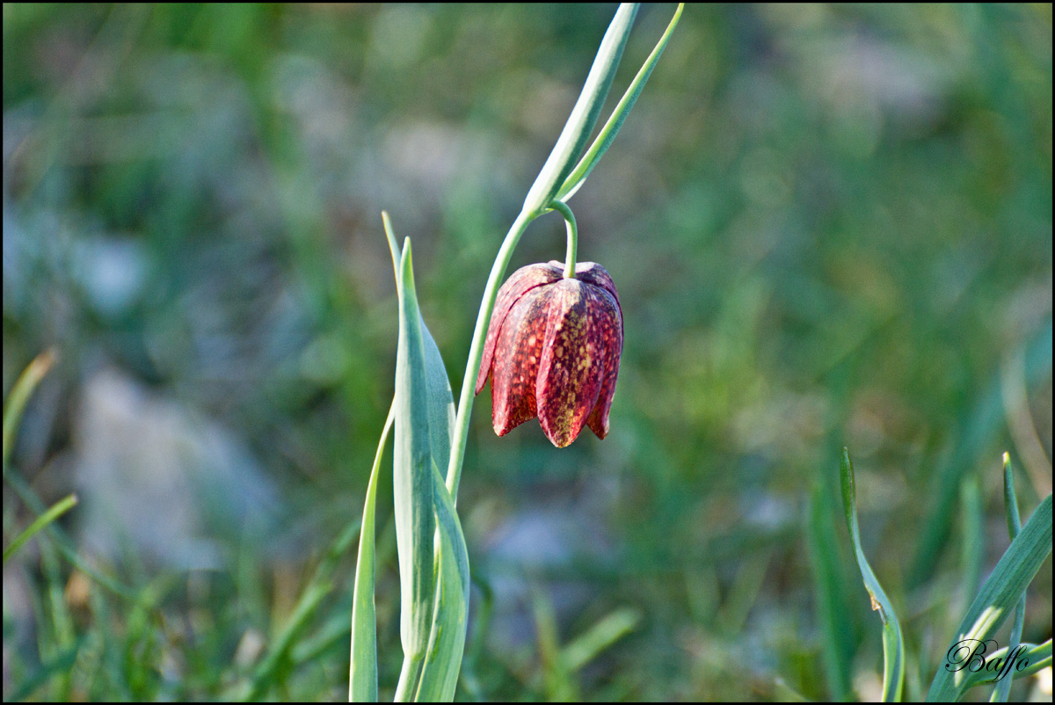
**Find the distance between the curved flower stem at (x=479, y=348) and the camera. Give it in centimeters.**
21.6 cm

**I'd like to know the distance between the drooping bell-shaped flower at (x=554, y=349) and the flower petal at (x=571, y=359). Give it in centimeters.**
0.4 cm

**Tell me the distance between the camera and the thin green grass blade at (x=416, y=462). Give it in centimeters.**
21.2 cm

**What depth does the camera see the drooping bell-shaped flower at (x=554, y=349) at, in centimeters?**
22.4 cm

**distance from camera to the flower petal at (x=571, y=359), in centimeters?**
22.5 cm

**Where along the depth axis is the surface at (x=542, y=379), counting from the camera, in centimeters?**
22.7 cm

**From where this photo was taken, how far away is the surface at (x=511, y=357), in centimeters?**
23.0 cm

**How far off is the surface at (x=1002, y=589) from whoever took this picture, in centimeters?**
22.7 cm

